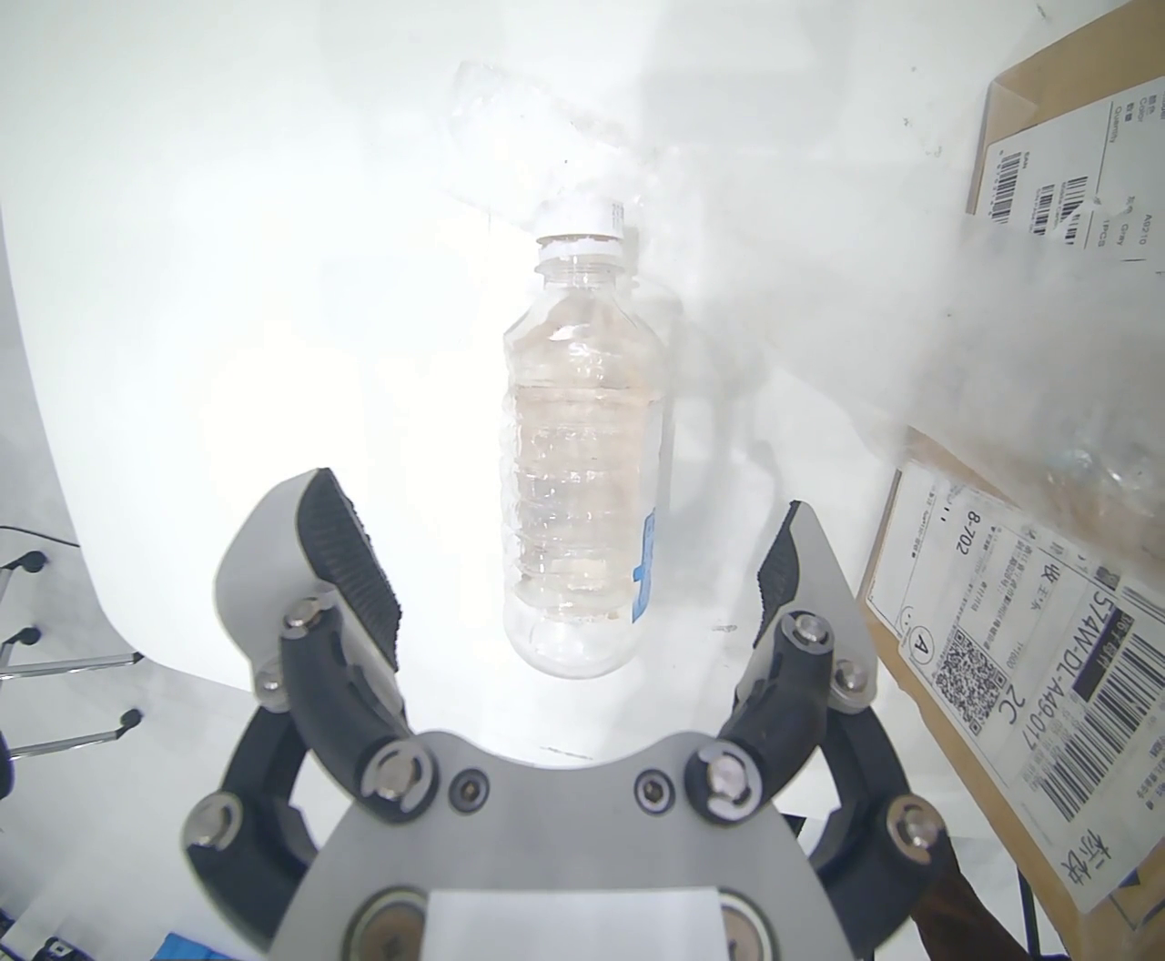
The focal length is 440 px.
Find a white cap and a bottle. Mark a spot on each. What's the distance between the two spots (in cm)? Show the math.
White cap: pixel (572, 225), depth: about 13.1 cm
Bottle: pixel (584, 401), depth: about 14.2 cm
Difference across the image: about 5.2 cm
Depth difference = 14.2 - 13.1 = 1.1 cm
Straight-line distance = sqrt(difference across the image^2 + depth difference^2) = sqrt(5.2^2 + 1.1^2) = 5.3 cm
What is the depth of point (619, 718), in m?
0.272
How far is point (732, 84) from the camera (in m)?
0.150
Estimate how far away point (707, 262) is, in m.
0.174
